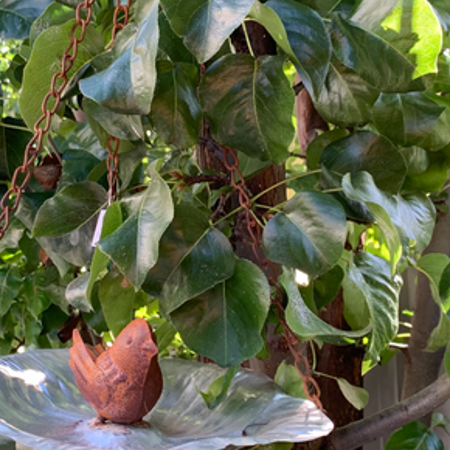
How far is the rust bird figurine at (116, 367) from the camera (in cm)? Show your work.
Opposite edges: (134, 319), (134, 424)
Actual size ≈ 8.6 cm
Size in pixels = 424 - 319 = 105 px
Focal length ≈ 720 px
Depth = focal length · actual size / size in pixels = 720 · 8.6 / 105 = 59.0 cm
